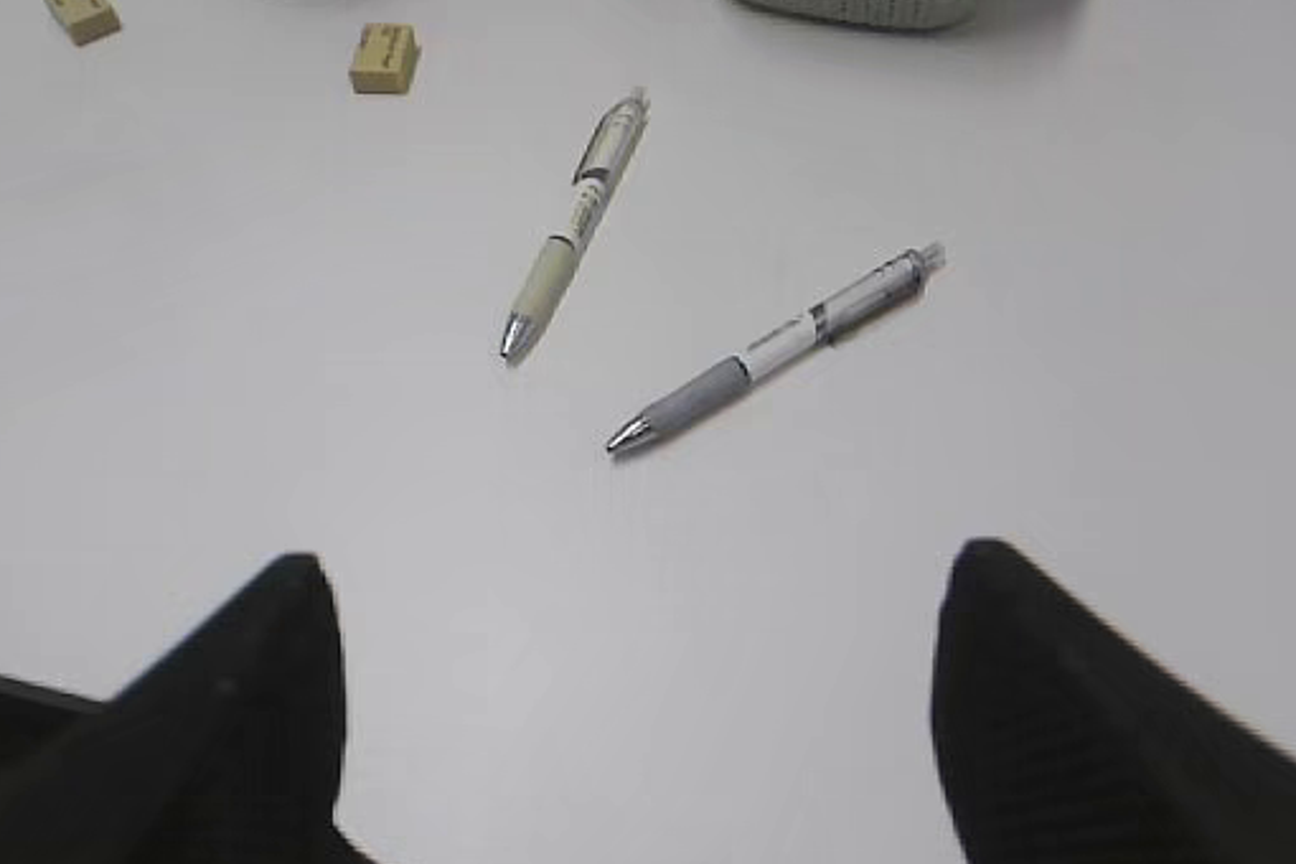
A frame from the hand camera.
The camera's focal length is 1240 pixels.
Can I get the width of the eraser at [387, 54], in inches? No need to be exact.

1 inch

